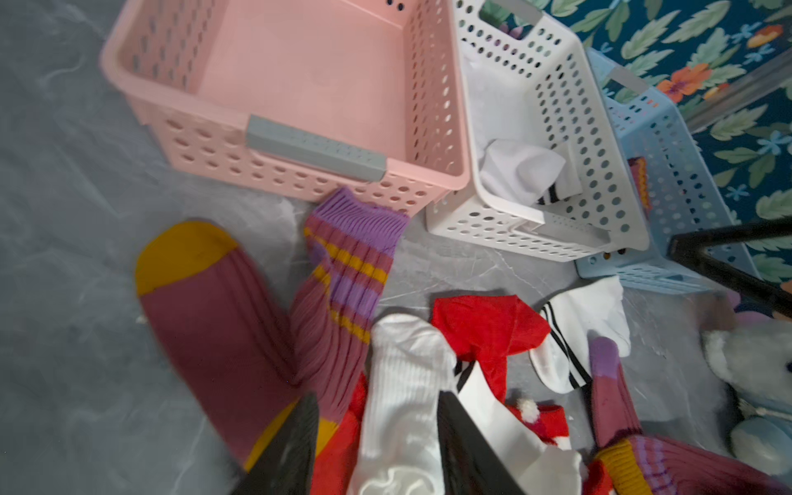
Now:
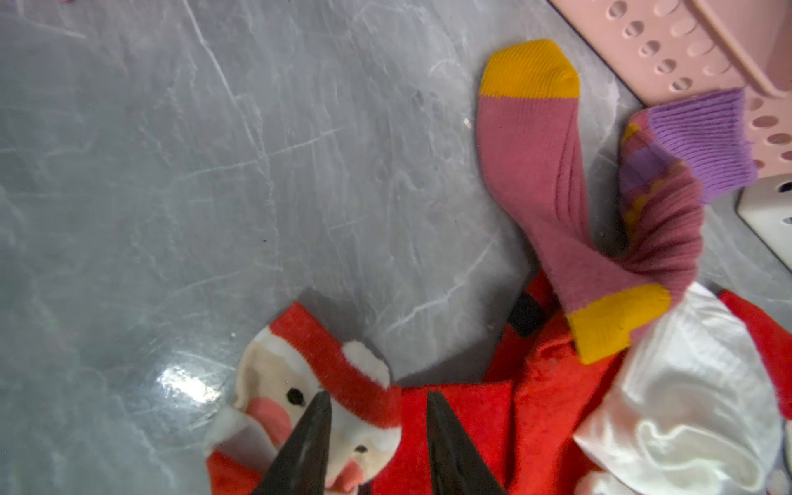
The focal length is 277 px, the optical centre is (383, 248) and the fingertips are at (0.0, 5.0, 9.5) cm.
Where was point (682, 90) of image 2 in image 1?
[321, 192]
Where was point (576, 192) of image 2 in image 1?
[269, 316]
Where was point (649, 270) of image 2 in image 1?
[297, 382]
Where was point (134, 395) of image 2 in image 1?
out of view
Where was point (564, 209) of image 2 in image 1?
[265, 338]
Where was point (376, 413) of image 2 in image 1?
out of view
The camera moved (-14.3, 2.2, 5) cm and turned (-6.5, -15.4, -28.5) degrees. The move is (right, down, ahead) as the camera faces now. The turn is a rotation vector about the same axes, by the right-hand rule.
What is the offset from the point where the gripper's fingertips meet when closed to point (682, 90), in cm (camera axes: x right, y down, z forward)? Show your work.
Same point in image 1: (321, 192)
Lens distortion: small
With the camera's turn undone = (321, 192) rotated by (6.5, 15.4, 28.5) degrees = (435, 155)
Disparity in x = 435 - 682 = -247 px
Pixels from centre = 435 - 383 = 52 px
Depth = (focal length * move right - pixels from centre * move ahead) / disparity = (277 * (-14.3) - 52 * 5) / (-247) = (-3961.1 - 260) / (-247) = -4221.1 / (-247) = 17.1 cm
Right of the camera: about 18.6 cm
Down from the camera: about -9.2 cm
Offset = (right, down, depth) - fingertips = (18.6, -9.2, 17.1) - (0.0, 5.0, 9.5) = (18.6, -14.2, 7.6) cm
If I closed now, would that point be between the fingertips? no
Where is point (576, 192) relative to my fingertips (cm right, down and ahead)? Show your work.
Same point in image 1: (269, 316)
Lens distortion: small
With the camera's turn undone = (269, 316) rotated by (6.5, 15.4, 28.5) degrees = (338, 241)
Disparity in x = 338 - 576 = -238 px
Pixels from centre = 338 - 383 = -45 px
Depth = (focal length * move right - pixels from centre * move ahead) / disparity = (277 * (-14.3) - (-45) * 5) / (-238) = (-3961.1 - (-225)) / (-238) = -3736.1 / (-238) = 15.7 cm
Right of the camera: about 11.1 cm
Down from the camera: about -3.0 cm
Offset = (right, down, depth) - fingertips = (11.1, -3.0, 15.7) - (0.0, 5.0, 9.5) = (11.1, -8.0, 6.2) cm
If I closed now, would that point be between the fingertips? no
